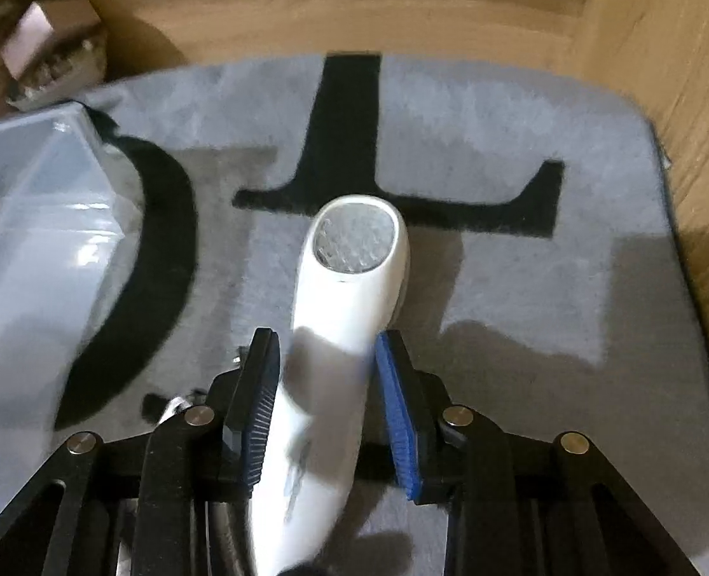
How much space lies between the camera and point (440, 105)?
215 millimetres

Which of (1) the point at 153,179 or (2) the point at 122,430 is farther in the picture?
(1) the point at 153,179

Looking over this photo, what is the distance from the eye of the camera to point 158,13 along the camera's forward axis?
0.253m

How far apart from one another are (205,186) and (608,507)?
218mm

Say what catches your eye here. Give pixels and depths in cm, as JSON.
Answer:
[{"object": "grey mat", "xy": [557, 302], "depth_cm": 15.6}]

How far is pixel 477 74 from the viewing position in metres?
0.218

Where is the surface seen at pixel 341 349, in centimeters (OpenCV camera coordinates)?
(-0.4, 2.0, 12.3)

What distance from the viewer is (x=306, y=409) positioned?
11.6 cm

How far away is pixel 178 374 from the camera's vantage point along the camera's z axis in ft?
0.488

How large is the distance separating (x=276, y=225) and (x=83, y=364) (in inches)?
4.59

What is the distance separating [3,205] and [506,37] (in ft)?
1.355

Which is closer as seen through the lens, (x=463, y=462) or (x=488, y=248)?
(x=463, y=462)

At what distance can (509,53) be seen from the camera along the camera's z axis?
277mm

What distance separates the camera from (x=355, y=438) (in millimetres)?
118

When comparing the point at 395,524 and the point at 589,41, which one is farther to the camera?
the point at 589,41

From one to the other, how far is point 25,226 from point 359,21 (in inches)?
11.78

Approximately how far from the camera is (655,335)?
0.466 feet

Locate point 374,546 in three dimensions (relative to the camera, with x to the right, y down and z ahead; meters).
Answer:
(0.009, 0.090, 0.114)
